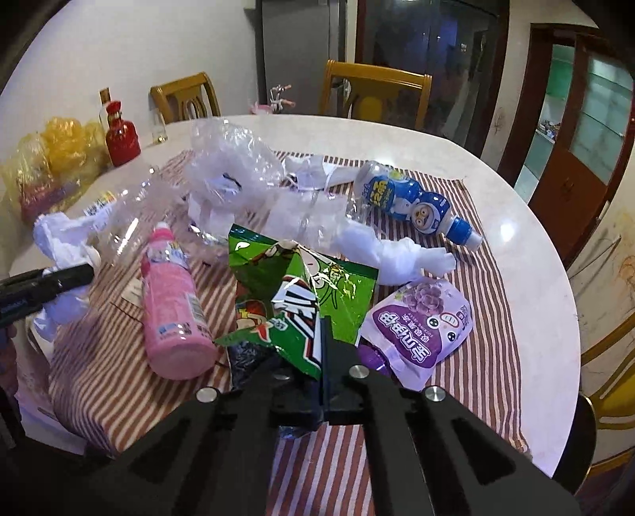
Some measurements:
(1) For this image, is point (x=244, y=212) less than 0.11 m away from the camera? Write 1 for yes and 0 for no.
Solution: 0
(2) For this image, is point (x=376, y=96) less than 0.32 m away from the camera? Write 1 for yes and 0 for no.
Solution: 0
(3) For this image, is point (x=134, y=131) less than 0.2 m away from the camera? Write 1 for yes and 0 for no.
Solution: 0
